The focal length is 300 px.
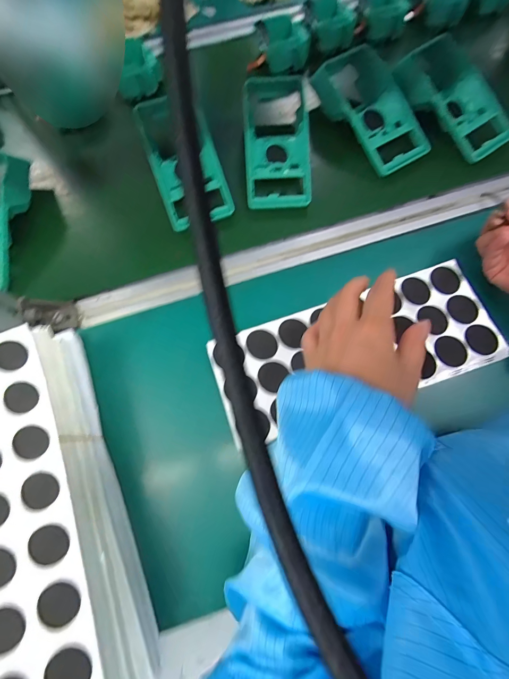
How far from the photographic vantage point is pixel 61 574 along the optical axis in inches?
8.22

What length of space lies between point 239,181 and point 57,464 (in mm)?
366

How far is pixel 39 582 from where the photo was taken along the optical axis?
8.16 inches

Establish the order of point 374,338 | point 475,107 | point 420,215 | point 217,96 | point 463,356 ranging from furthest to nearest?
point 217,96 > point 475,107 > point 420,215 > point 463,356 > point 374,338

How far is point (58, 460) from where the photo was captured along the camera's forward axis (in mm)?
239

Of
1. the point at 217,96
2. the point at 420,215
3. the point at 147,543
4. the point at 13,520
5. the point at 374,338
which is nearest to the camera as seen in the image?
the point at 374,338

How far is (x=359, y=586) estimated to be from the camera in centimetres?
16.0

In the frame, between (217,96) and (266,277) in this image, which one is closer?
(266,277)

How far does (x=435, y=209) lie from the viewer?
1.280 ft

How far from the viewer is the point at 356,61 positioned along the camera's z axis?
0.453 m

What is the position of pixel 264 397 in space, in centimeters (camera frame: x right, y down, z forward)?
(1.0, 5.9, 30.8)

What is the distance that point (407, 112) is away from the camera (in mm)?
429

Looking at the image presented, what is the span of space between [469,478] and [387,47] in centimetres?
70.0

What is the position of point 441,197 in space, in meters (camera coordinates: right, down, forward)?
(0.249, -0.189, 0.398)

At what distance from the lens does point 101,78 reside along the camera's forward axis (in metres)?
0.449

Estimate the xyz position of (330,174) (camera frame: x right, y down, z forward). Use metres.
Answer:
(0.107, -0.231, 0.419)

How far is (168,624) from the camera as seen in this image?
26.1cm

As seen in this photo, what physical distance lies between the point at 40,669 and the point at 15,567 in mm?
63

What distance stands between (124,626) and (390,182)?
21.72 inches

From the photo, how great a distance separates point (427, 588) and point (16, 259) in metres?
0.535

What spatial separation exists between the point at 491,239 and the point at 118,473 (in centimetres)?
45.0

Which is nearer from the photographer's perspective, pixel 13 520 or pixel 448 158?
pixel 13 520
